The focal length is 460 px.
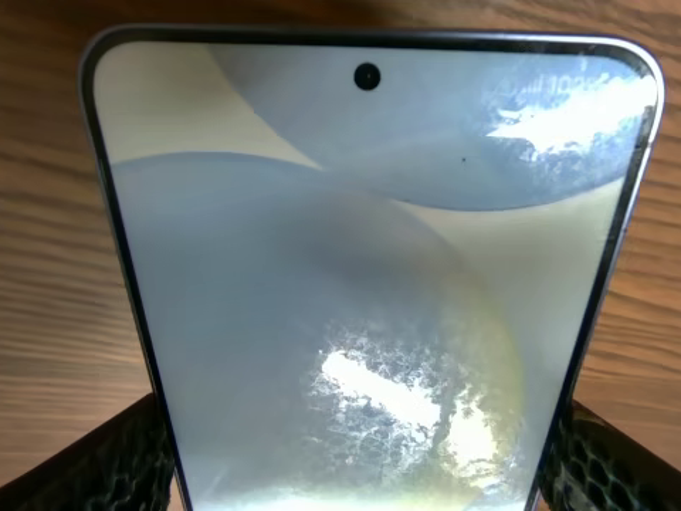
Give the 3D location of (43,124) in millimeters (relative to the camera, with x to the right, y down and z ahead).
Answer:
(-67, -30, 108)

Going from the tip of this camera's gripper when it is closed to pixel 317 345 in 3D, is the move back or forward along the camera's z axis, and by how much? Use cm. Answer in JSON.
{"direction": "back", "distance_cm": 1.9}

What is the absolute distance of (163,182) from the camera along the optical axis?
64 mm

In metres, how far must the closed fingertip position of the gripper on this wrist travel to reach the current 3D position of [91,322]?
0.095

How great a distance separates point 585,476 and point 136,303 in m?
0.080

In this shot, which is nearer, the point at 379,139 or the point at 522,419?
the point at 379,139

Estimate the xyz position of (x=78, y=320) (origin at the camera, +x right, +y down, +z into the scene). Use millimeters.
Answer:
(-79, 19, 143)

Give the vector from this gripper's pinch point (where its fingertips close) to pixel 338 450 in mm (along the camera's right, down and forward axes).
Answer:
(-5, 4, -6)

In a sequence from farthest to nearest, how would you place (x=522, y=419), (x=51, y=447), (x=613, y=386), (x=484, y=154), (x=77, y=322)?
1. (x=613, y=386)
2. (x=51, y=447)
3. (x=77, y=322)
4. (x=522, y=419)
5. (x=484, y=154)

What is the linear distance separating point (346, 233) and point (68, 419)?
0.154 metres

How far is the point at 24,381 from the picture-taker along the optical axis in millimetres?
154

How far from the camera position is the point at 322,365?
7.8 cm

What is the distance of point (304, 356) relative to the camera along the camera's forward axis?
3.04 inches

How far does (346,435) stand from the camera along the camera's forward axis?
0.087 metres

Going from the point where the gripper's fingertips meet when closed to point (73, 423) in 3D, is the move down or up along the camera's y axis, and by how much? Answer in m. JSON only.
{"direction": "down", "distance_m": 0.026}

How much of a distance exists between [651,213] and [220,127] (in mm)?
158

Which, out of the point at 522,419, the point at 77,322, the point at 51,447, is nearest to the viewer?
the point at 522,419

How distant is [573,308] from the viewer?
0.229 feet

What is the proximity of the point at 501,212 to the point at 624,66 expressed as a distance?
0.90 inches

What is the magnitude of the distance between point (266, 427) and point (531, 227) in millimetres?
59

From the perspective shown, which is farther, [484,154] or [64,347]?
[64,347]

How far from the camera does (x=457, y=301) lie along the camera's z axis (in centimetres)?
7.1

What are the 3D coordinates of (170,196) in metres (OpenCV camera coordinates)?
(-0.023, -0.008, 0.065)

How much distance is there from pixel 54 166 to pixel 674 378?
0.281 metres

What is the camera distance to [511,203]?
0.205 ft

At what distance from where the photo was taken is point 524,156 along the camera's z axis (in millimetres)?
59

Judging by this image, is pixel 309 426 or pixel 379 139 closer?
pixel 379 139
